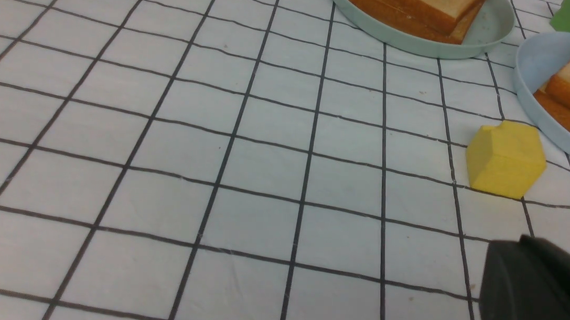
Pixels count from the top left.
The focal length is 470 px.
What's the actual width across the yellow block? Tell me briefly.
5.6 centimetres, roughly.

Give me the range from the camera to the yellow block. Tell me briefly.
About 30.3 centimetres.

